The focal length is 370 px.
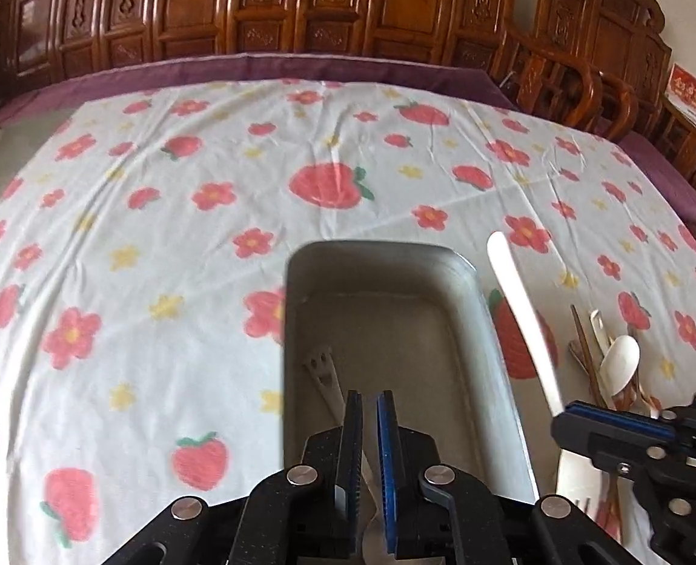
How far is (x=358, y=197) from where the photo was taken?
0.358m

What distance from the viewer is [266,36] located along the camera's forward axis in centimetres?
99.0

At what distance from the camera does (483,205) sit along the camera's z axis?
0.375 meters

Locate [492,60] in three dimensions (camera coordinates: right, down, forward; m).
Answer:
(0.477, -0.773, 1.047)

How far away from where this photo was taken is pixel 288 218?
0.327 m

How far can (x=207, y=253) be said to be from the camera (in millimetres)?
293

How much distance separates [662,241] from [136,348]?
652 millimetres

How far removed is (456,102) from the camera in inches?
22.33

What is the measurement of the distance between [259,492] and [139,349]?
8.06 inches

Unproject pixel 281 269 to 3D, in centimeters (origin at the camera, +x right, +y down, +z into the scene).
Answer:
(-5.2, -1.1, 29.0)

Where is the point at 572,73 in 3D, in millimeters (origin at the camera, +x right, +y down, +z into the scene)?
(539, -533, 693)

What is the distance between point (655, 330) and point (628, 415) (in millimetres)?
277

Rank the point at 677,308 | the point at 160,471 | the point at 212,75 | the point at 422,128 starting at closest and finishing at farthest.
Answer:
the point at 160,471
the point at 677,308
the point at 422,128
the point at 212,75

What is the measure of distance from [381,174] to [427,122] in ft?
0.574

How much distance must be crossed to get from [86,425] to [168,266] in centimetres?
14.2

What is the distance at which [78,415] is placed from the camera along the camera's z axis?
0.630 feet

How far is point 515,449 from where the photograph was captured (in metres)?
0.165

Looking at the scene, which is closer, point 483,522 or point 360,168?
point 483,522

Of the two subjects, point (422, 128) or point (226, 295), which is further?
point (422, 128)

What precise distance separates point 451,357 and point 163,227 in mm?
269

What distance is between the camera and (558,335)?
27.6 centimetres

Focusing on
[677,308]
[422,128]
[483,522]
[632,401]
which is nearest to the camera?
[483,522]

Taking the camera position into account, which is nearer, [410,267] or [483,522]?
[483,522]
